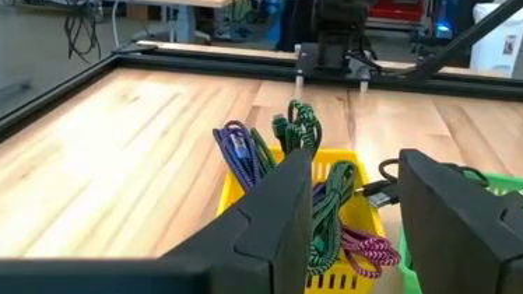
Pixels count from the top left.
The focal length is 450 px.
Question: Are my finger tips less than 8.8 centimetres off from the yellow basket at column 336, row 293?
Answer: No

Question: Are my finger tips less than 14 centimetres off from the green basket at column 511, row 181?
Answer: No

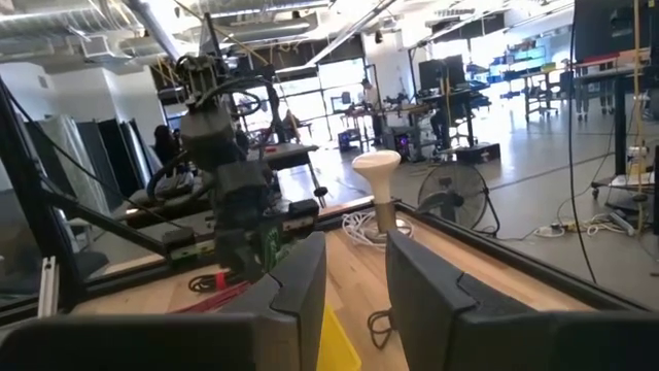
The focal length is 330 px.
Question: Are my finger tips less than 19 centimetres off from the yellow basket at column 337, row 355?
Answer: No

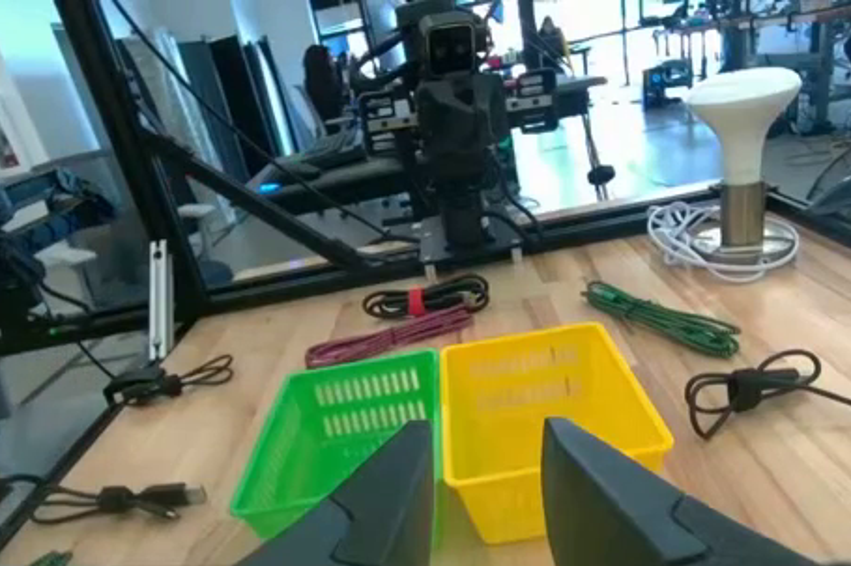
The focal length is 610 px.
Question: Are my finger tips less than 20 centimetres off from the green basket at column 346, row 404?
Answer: No

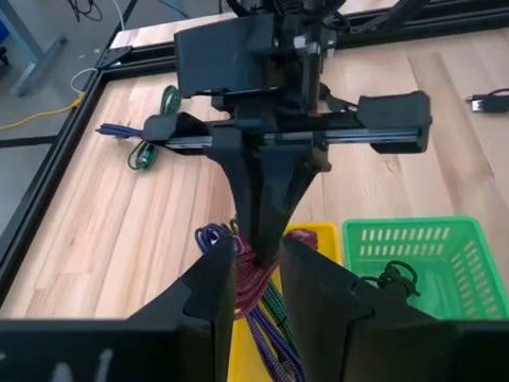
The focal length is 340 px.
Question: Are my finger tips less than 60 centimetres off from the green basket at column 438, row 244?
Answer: Yes

